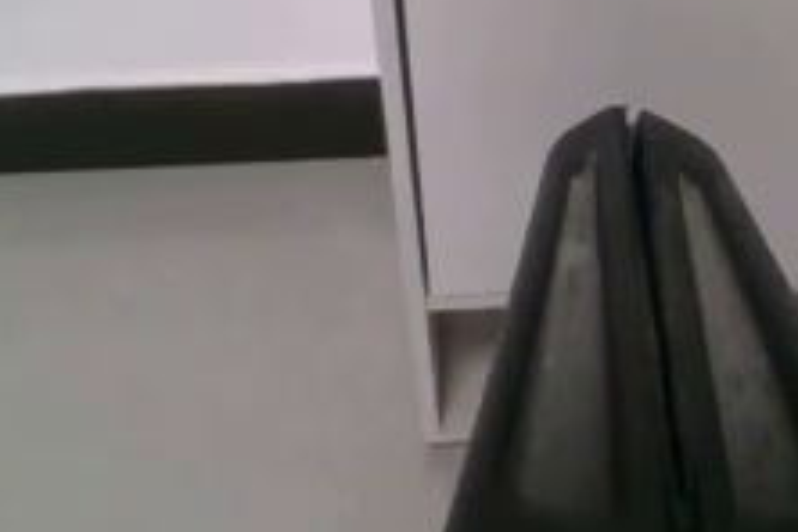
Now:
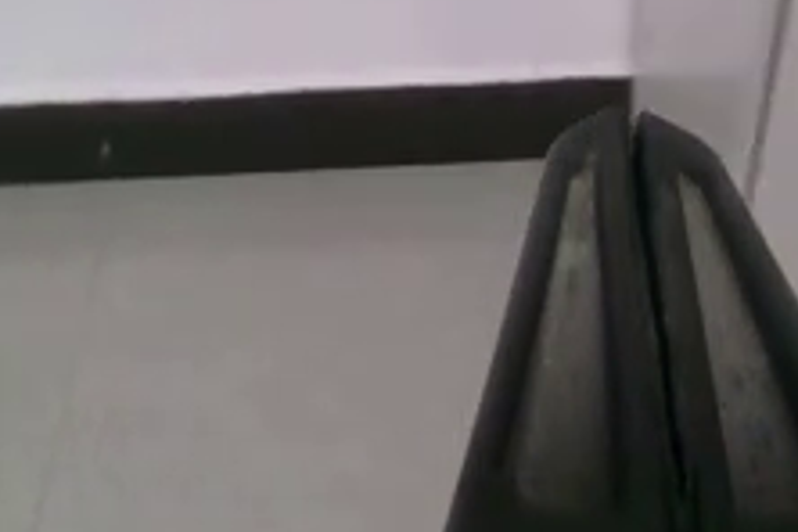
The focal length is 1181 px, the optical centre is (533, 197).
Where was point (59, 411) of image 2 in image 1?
out of view
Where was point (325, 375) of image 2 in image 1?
[77, 373]
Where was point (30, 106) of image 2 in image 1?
out of view
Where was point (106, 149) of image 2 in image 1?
out of view
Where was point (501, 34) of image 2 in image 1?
[271, 33]
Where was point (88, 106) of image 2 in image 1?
out of view
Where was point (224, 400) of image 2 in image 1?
out of view
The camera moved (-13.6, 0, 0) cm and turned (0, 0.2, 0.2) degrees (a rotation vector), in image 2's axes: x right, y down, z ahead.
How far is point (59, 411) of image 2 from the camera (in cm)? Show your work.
Match in image 1: out of view, so can't triangulate
Depth by eye ≈ 61.7 cm
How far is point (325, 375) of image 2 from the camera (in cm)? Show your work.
Match in image 1: (77, 373)
Lens distortion: small
Corrected for the turn = (77, 373) rotated by (0, -0.2, -0.2) degrees = (73, 375)
Shift in x = 73 - 325 = -252 px
Pixels from centre = 73 - 533 = -460 px
Depth = (focal length * move right - pixels from centre * move ahead) / shift = (1181 * (-13.6) - (-460) * 0) / (-252) = (-16061.6 - 0) / (-252) = -16061.6 / (-252) = 63.7 cm
